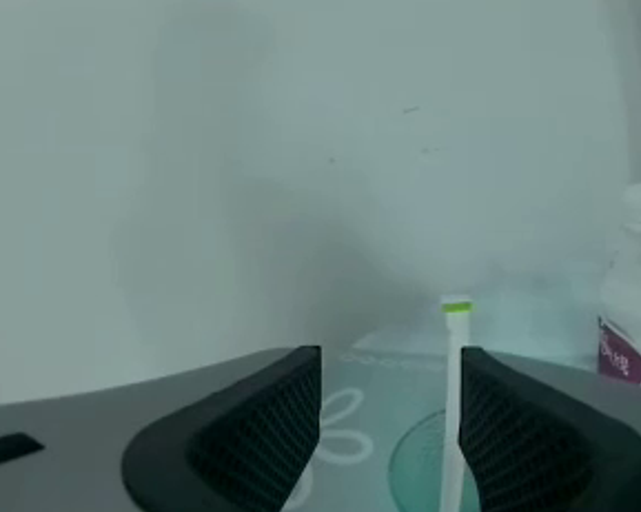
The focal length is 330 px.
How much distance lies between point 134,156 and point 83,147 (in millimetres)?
113

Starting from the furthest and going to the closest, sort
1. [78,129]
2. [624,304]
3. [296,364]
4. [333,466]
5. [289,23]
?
1. [78,129]
2. [289,23]
3. [333,466]
4. [624,304]
5. [296,364]

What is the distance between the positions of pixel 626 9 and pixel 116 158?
1.118 metres

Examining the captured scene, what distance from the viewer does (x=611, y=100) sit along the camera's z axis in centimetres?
49.4

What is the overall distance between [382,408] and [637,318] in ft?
0.804

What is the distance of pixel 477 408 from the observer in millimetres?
92

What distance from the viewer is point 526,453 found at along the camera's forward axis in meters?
0.068

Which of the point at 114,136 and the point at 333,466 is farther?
the point at 114,136

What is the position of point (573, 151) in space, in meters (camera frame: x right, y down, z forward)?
(0.509, -0.195, 0.534)

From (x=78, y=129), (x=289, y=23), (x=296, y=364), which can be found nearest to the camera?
(x=296, y=364)

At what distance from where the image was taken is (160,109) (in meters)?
0.541

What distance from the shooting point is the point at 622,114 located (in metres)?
0.501

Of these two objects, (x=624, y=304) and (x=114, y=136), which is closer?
(x=624, y=304)

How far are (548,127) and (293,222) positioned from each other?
528 mm

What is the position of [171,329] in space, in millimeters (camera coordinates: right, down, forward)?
(-293, 149, 665)

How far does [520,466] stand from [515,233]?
623 mm

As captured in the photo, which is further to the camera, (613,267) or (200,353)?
(200,353)

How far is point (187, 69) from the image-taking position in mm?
519

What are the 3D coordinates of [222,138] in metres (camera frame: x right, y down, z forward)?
(-0.174, -0.197, 0.556)

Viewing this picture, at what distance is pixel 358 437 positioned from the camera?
0.302 meters

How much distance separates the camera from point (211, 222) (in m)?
0.600

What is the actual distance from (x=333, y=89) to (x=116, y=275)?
0.544 metres

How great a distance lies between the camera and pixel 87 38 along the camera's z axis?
49.8 cm
